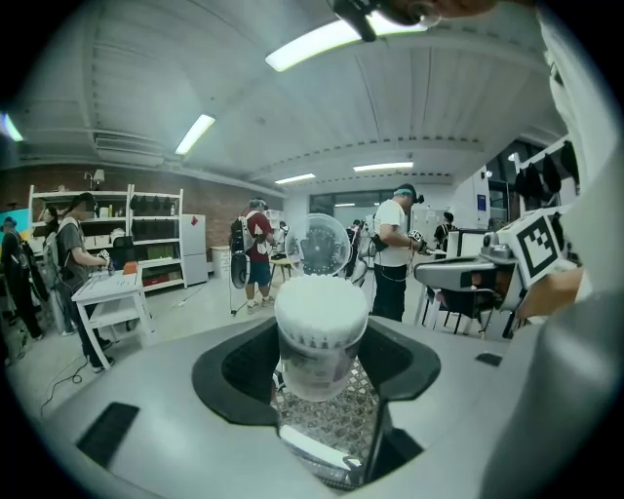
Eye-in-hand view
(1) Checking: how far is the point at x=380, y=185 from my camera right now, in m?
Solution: 4.29 m.
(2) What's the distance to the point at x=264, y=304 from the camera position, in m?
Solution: 2.27 m.
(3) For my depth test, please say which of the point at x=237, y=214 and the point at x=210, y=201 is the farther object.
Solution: The point at x=237, y=214.
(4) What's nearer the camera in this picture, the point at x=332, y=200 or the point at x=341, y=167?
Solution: The point at x=341, y=167.
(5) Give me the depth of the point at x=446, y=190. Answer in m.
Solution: 3.36 m.
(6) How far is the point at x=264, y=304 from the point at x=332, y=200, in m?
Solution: 4.22 m.
